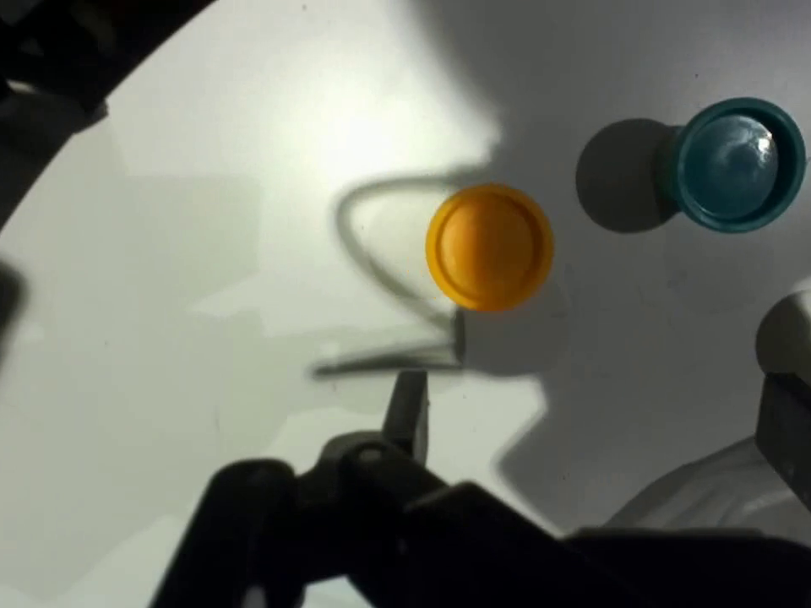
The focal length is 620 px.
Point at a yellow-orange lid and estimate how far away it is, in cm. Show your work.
Pixel: (489, 246)
Edge pixels: (426, 247), (552, 247)
Size in pixels = 552 - 426 = 126 px
Physical size ~ 5.0 cm
Distance = focal length * physical size / size in pixels = 620 * 5.0 / 126 = 24.6 cm
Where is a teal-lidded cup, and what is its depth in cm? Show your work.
Pixel: (733, 157)
Edge pixels: (686, 215), (787, 114)
Size in pixels = sqrt((787 - 686)**2 + (215 - 114)**2) = 143 px
Physical size ~ 5.2 cm
Distance = focal length * physical size / size in pixels = 620 * 5.2 / 143 = 22.5 cm
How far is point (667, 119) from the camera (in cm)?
28.7
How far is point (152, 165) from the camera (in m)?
0.289
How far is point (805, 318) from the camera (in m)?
0.310
